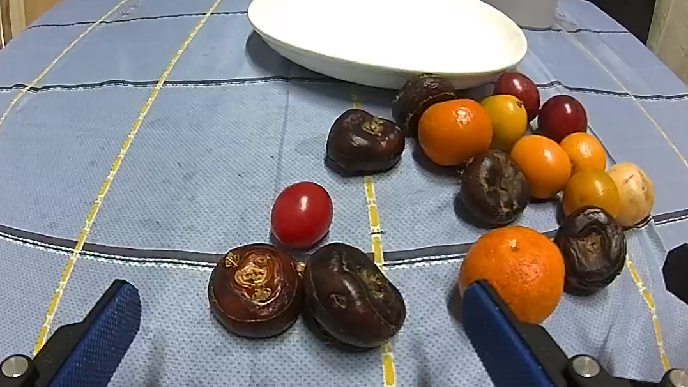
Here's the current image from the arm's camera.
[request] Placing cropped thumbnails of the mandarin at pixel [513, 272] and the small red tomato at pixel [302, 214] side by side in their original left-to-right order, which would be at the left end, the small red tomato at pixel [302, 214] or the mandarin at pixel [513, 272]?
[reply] the small red tomato
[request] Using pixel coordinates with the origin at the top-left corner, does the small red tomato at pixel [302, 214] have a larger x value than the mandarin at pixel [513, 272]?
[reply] no
